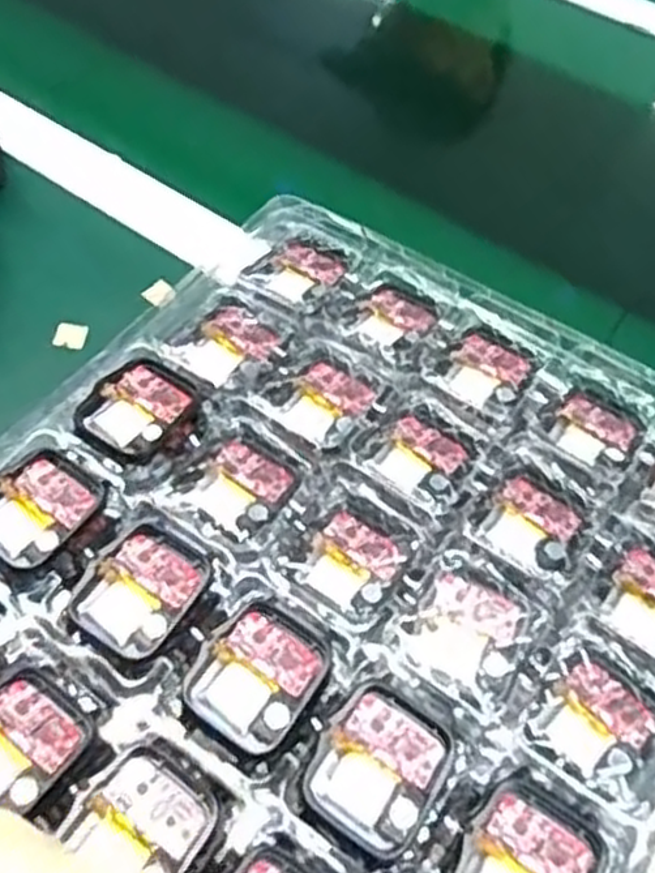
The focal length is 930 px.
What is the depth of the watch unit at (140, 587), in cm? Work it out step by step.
Opposite edges: (177, 544), (101, 645)
Physical span ≈ 4.4 cm
Apparent span = sqrt((177 - 101)^2 + (645 - 544)^2) = 126 px
Depth = focal length * physical span / apparent span = 930 * 4.4 / 126 = 32.5 cm
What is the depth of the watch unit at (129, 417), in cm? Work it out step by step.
Opposite edges: (167, 371), (108, 452)
Physical span ≈ 4.0 cm
Apparent span = sqrt((167 - 108)^2 + (452 - 371)^2) = 100 px
Depth = focal length * physical span / apparent span = 930 * 4.0 / 100 = 37.2 cm
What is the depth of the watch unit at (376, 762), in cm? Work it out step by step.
Opposite edges: (417, 714), (339, 831)
Physical span ≈ 4.3 cm
Apparent span = sqrt((417 - 339)^2 + (831 - 714)^2) = 141 px
Depth = focal length * physical span / apparent span = 930 * 4.3 / 141 = 28.4 cm
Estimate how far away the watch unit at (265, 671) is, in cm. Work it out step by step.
Opposite edges: (290, 622), (216, 734)
Physical span ≈ 4.4 cm
Apparent span = sqrt((290 - 216)^2 + (734 - 622)^2) = 134 px
Depth = focal length * physical span / apparent span = 930 * 4.4 / 134 = 30.5 cm
